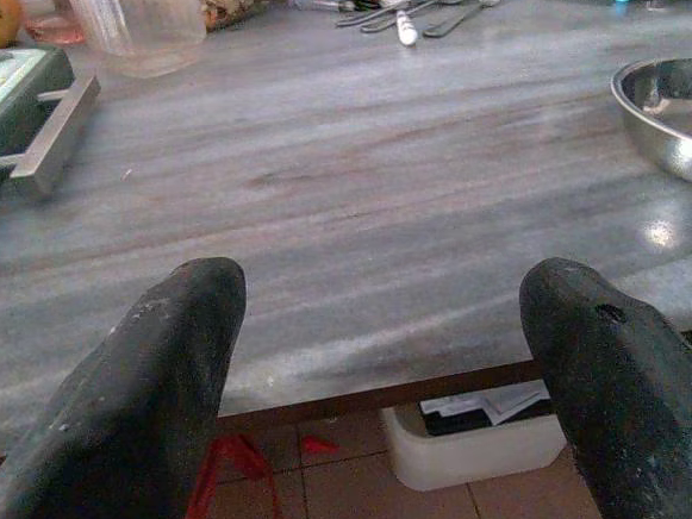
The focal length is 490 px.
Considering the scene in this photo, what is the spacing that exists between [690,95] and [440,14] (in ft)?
0.794

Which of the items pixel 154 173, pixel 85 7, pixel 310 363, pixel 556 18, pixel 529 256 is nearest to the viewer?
pixel 310 363

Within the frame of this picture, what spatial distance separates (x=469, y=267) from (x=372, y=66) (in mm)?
225

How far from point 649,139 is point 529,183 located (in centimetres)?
6.2

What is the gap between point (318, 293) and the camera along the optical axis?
16.8 cm

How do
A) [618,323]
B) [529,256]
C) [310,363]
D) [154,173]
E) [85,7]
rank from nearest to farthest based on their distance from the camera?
[618,323], [310,363], [529,256], [154,173], [85,7]

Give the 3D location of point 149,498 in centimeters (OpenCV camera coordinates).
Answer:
(-2.5, 3.1, 6.2)

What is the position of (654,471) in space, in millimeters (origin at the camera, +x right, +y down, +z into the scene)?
(39, 27, 60)

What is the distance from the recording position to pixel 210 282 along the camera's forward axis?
0.086 metres

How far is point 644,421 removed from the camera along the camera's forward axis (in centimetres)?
6.2

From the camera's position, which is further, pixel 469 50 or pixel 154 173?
pixel 469 50

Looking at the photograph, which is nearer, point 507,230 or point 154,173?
point 507,230

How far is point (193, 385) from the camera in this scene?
73 millimetres

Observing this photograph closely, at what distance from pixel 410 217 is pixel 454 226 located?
0.019m

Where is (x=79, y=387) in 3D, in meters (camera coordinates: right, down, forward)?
(-0.033, 0.016, 0.061)

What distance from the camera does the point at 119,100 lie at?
31.8 cm

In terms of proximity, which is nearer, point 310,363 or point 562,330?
point 562,330

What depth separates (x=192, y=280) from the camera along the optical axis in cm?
8.5

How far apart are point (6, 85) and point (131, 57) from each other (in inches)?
3.52

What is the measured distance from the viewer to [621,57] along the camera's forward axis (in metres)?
0.338

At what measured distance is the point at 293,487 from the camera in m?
0.822

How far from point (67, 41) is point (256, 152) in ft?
0.935

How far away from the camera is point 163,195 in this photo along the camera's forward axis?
0.223 m
